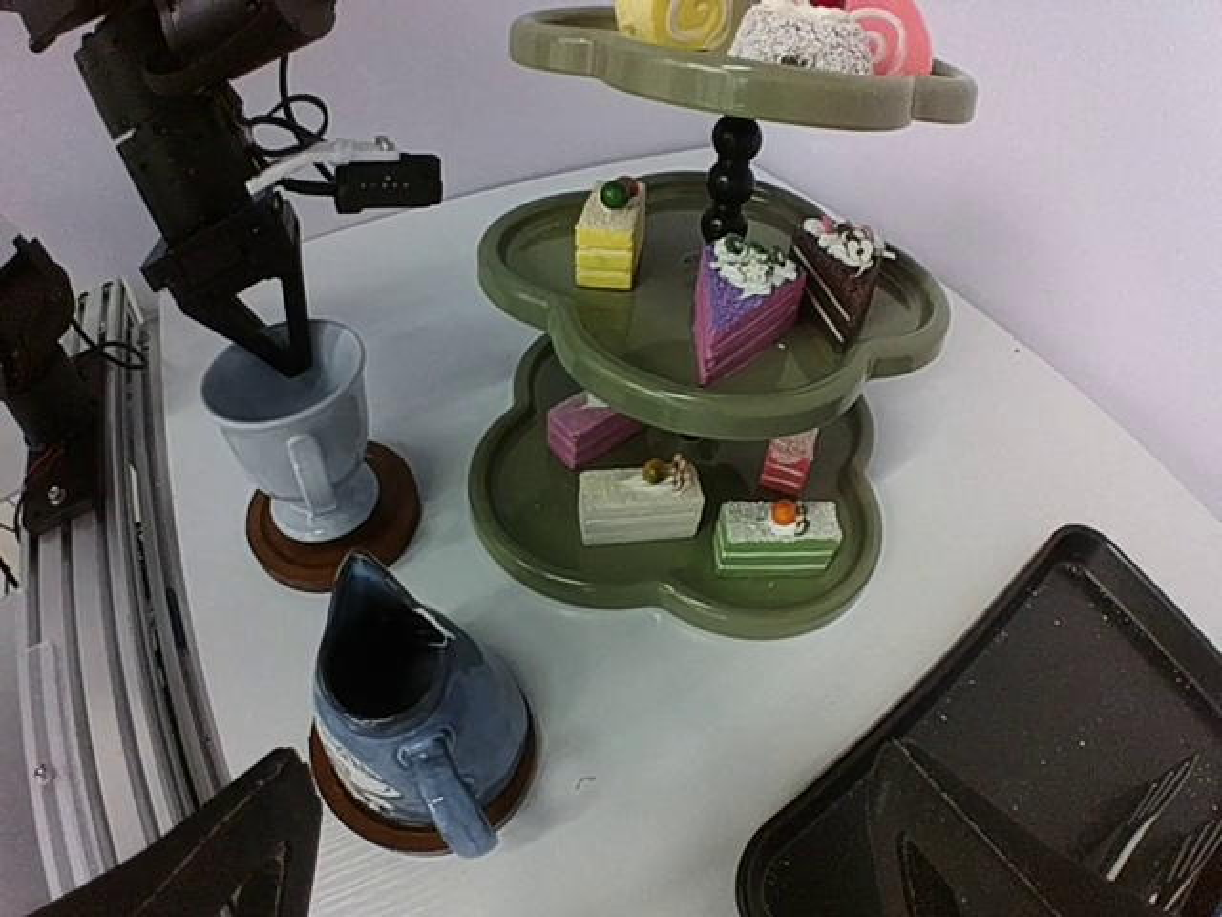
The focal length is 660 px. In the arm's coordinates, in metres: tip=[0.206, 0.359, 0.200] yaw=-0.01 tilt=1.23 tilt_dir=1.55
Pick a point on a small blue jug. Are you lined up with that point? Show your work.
Small blue jug: pixel (411, 719)
Going straight down, the gripper lands at: (578, 907)
Offset right in the picture ≈ -0.058 m
Offset up in the picture ≈ 0.053 m
Picture right, in the arm's axes = (cos(yaw), sin(yaw)) = (cos(-0.01), sin(-0.01)) = (1.000, -0.010)
Picture up, in the arm's axes = (-sin(yaw), cos(yaw)) = (0.010, 1.000)
Move = offset right · picture right + offset up · picture up = -0.058 · (1.000, -0.010) + 0.053 · (0.010, 1.000) = (-0.057, 0.054) m
New position = tip + move = (0.206, 0.359) + (-0.057, 0.054) = (0.149, 0.413) m
Distance to move = √((-0.057)² + 0.054²) = 0.079 m
Lined up (within 0.02 m)? 0.079 ≥ 0.02, so no
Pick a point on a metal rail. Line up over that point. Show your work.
Metal rail: pixel (96, 633)
Going straight down, the gripper lands at: (578, 907)
Offset right in the picture ≈ -0.281 m
Offset up in the picture ≈ 0.109 m
Picture right, in the arm's axes = (cos(yaw), sin(yaw)) = (cos(-0.01), sin(-0.01)) = (1.000, -0.010)
Picture up, in the arm's axes = (-sin(yaw), cos(yaw)) = (0.010, 1.000)
Move = offset right · picture right + offset up · picture up = -0.281 · (1.000, -0.010) + 0.109 · (0.010, 1.000) = (-0.280, 0.112) m
New position = tip + move = (0.206, 0.359) + (-0.280, 0.112) = (-0.074, 0.471) m
Distance to move = √((-0.280)² + 0.112²) = 0.302 m
Lined up already (within 0.02 m)? 0.302 ≥ 0.02, so no
